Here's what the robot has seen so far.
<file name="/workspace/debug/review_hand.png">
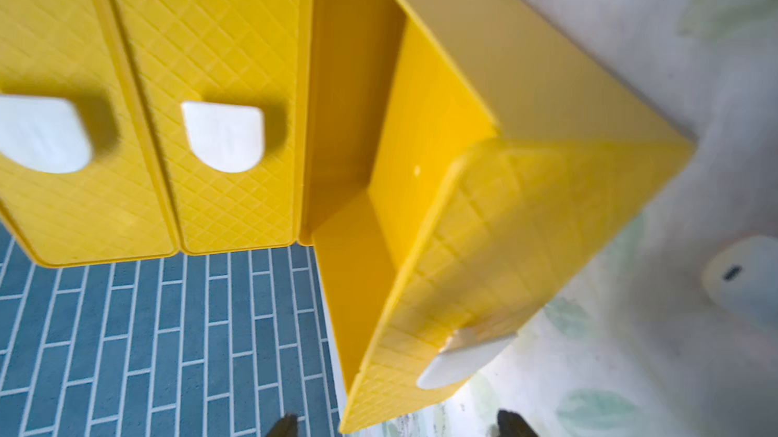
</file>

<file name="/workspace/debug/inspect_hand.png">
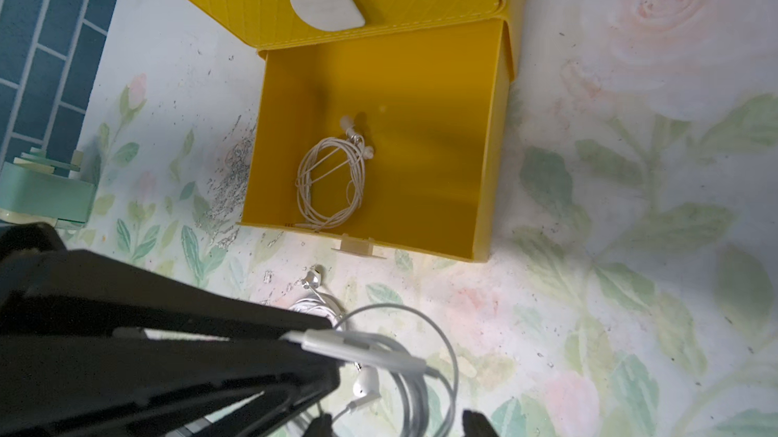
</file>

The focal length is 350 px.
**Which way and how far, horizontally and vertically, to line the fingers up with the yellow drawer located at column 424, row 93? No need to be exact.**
3 cm right, then 5 cm up

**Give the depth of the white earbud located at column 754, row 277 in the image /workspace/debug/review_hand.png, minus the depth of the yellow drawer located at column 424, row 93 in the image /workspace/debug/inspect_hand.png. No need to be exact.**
-21 cm

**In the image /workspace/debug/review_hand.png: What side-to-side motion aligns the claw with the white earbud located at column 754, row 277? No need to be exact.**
8 cm right

